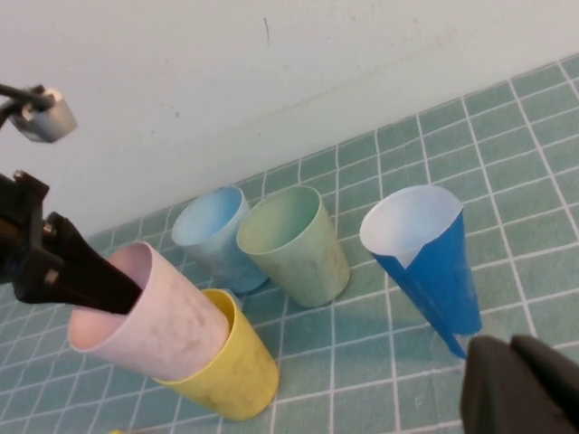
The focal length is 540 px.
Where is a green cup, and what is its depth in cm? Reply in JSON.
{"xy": [286, 214], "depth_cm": 49.1}
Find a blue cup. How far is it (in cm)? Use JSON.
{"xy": [412, 231], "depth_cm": 34.0}
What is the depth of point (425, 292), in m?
0.323
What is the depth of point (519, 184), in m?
0.477
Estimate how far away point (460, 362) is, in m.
0.383
